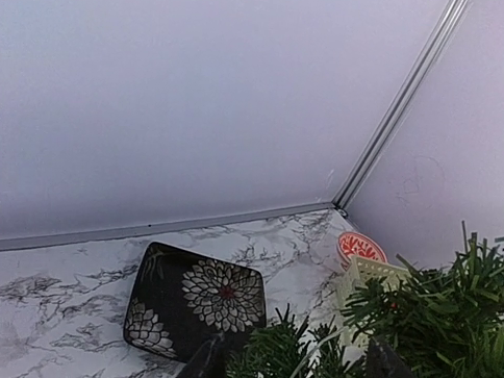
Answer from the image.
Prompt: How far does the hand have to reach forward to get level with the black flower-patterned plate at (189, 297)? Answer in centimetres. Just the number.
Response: 30

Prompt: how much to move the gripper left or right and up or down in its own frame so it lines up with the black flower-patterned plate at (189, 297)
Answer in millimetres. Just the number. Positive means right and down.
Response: -152, 275

